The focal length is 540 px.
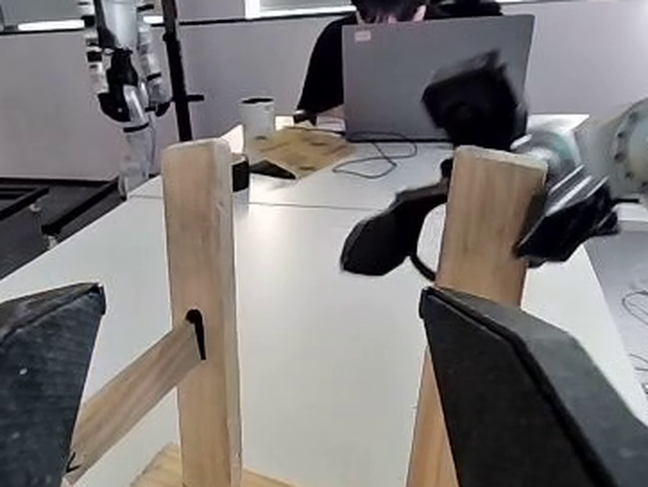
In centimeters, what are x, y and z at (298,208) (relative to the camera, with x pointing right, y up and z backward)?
(-4.1, 5.3, -82.5)

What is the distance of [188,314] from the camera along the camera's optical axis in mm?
277

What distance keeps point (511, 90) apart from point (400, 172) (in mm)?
693

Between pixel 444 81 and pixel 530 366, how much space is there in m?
0.23

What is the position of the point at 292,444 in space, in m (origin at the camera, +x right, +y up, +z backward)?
(-0.023, -0.146, -0.387)

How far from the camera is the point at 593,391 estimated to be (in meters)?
0.07

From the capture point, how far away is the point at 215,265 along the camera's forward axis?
0.26 m

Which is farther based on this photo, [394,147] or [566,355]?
[394,147]

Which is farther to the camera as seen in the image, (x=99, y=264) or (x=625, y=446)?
(x=99, y=264)

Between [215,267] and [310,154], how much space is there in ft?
2.49

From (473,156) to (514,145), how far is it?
0.05 metres

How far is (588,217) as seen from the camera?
25.5 centimetres

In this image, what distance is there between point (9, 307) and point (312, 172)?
887 mm

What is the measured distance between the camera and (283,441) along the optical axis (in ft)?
1.28

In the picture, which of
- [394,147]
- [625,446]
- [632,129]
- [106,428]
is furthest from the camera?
[394,147]

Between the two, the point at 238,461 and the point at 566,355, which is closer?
the point at 566,355

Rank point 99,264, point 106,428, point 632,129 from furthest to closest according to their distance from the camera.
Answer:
point 99,264 > point 632,129 > point 106,428

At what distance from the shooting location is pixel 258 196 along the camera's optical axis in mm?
869

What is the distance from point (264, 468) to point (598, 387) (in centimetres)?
33.9

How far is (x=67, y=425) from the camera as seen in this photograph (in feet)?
0.26

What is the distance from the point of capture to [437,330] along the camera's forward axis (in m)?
0.09

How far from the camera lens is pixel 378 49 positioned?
3.356 ft

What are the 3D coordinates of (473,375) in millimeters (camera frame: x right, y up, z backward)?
(21, -19, -80)
